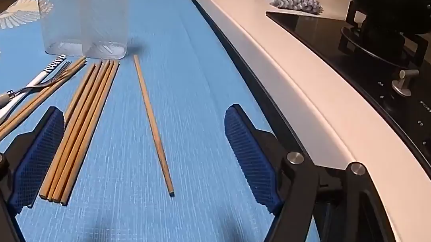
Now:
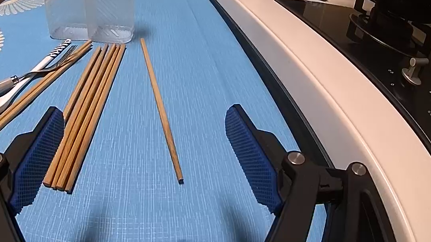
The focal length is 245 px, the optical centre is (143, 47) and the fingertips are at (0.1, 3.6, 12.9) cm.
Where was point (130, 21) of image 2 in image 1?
[124, 37]
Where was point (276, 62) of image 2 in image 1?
[266, 78]
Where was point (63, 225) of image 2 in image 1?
[58, 235]
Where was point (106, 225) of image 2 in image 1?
[100, 236]
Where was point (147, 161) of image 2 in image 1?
[140, 176]
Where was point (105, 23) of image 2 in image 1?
[99, 39]
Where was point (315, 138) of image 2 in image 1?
[304, 151]
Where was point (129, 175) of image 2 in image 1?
[122, 189]
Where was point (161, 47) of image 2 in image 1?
[154, 64]
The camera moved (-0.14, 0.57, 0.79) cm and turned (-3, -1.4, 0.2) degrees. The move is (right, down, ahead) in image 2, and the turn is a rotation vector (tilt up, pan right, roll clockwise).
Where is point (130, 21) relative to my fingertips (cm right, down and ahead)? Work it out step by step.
Match in image 1: (124, 37)
Lens distortion: small
With the camera's turn undone = (124, 37) rotated by (3, 1.4, -0.2) degrees = (130, 24)
Parallax in y = 24 - 21 = 3 px, too small to triangulate
Estimated depth ≈ 37.0 cm
Right of the camera = (x - centre x) * depth / focal length = (130 - 143) * 37.0 / 245 = -2.0 cm
Down from the camera = (y - centre y) * depth / focal length = (21 - 47) * 37.0 / 245 = -3.9 cm
Offset = (right, down, depth) - fingertips = (-2.0, -3.9, 37.0) - (0.1, 3.6, 12.9) = (-2.1, -7.5, 24.1) cm
Between the fingers? no
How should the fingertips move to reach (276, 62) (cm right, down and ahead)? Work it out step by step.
Match in image 1: (266, 78)
Lens distortion: too large to triangulate
Estimated depth ≈ 27.2 cm
Right of the camera ≈ 16.5 cm
Down from the camera ≈ 1.9 cm
Offset = (right, down, depth) - fingertips = (16.5, 1.9, 27.2) - (0.1, 3.6, 12.9) = (16.4, -1.7, 14.3) cm
Between the fingers? no
